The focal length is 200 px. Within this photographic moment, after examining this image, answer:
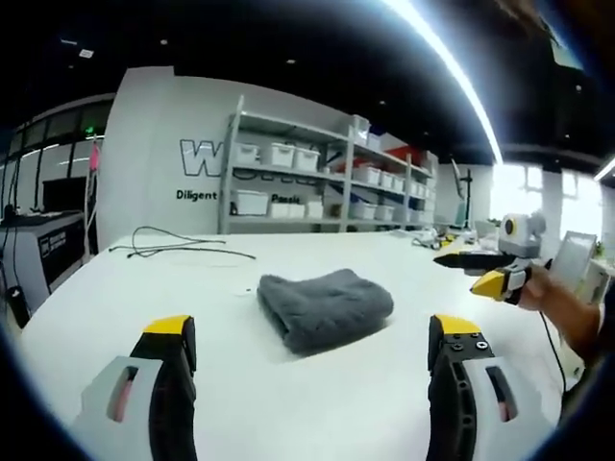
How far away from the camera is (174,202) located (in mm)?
2019

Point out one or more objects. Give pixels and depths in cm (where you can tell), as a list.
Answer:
- thin black cable [178,245]
- bright strip light [454,68]
- wide white table [288,384]: 17.5 cm

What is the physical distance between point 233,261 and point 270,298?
312 mm

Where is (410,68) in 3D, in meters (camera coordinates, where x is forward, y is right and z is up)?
(1.882, 1.363, 2.196)

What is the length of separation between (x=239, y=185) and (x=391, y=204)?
2.950 metres

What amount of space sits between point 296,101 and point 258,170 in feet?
4.893

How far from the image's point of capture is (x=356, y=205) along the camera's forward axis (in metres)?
3.273

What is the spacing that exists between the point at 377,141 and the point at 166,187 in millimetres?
3085

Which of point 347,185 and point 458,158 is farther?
point 458,158

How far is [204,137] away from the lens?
2.082m

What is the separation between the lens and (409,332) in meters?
0.278

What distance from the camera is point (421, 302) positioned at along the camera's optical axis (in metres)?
0.386

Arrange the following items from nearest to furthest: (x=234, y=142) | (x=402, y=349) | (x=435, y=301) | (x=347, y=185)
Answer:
(x=402, y=349)
(x=435, y=301)
(x=234, y=142)
(x=347, y=185)

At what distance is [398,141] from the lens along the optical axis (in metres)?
4.008

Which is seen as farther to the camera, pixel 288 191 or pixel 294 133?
pixel 288 191

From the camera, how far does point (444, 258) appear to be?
0.952ft

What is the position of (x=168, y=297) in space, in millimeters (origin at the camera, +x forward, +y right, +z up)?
(300, -270, -129)

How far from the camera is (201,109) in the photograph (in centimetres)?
198.0
